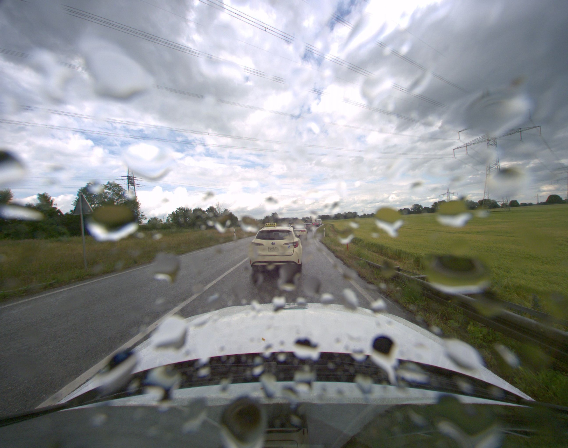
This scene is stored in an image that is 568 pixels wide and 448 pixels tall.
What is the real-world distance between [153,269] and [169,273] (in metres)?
1.10

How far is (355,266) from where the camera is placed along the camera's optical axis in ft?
22.4

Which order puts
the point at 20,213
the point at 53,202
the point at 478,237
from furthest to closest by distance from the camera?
the point at 53,202
the point at 20,213
the point at 478,237

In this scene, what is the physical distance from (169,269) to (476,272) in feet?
36.5

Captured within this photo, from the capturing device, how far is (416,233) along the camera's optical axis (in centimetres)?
2674

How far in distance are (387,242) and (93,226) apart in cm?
6089

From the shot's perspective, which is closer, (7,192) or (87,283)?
(87,283)

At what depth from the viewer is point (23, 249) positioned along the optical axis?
701 inches

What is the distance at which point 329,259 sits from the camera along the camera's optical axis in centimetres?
879

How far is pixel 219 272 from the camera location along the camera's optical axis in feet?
22.2

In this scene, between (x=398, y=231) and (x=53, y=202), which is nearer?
(x=398, y=231)

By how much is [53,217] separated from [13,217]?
4.65 m

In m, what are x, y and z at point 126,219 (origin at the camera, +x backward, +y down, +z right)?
(-49.34, -0.69, -37.42)

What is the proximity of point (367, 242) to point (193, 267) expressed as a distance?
1489 cm

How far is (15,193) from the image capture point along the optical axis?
35.0 meters

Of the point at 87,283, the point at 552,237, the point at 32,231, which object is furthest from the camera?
the point at 32,231

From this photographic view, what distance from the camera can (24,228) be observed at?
34.7m

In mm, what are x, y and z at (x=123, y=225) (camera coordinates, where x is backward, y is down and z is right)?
(-49576, 640, -38469)

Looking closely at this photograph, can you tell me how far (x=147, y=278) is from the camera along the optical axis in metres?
6.24

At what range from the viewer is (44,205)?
3822cm

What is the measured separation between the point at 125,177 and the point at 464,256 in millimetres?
77779

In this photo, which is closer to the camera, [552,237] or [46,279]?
[46,279]

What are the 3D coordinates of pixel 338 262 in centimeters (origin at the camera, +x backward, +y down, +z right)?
(-808, 151, 191)
